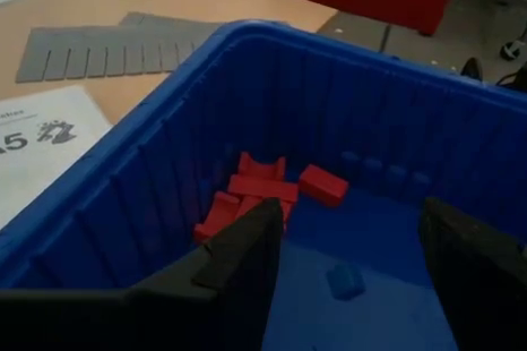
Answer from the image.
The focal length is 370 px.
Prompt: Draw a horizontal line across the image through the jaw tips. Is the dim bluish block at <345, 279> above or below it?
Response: below

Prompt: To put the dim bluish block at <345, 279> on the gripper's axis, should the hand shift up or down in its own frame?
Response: down

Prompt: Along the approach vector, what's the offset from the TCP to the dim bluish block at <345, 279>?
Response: 24.5 cm

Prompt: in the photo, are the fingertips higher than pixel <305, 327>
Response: yes

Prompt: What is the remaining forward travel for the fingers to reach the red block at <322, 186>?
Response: 33.0 cm

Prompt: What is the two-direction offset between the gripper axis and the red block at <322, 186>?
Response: left: 0.7 cm, down: 14.9 cm

